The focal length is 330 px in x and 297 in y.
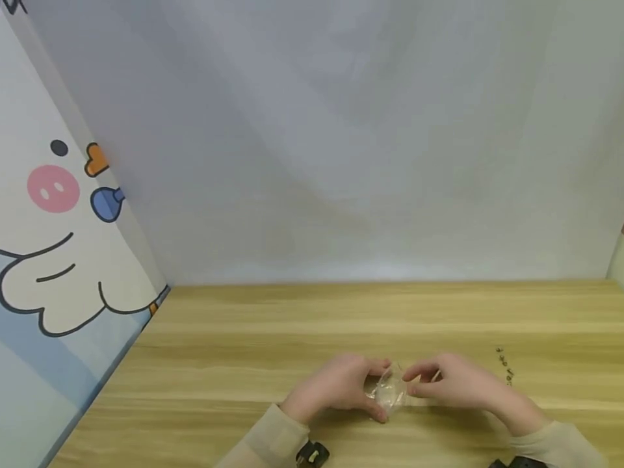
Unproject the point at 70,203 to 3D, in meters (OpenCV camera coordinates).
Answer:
(-0.415, -0.059, 0.601)

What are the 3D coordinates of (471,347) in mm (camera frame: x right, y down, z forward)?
(288, 226, 579)

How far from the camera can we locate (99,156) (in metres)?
0.664

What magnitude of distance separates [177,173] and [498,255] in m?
0.694

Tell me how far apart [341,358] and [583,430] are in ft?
1.104

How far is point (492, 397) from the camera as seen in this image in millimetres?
385

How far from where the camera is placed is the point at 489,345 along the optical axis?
0.577 meters

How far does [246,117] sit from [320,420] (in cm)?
60.4

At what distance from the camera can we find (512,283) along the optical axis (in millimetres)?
667

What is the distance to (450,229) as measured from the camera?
0.655 m

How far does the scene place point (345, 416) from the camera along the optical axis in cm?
52.9

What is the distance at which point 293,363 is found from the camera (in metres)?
0.601

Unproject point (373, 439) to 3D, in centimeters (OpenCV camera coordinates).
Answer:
(9.1, 33.3, 47.8)

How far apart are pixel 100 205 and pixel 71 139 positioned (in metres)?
0.135

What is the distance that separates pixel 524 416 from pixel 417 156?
46.8 centimetres

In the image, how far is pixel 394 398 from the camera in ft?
1.734

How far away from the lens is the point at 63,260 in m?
0.597
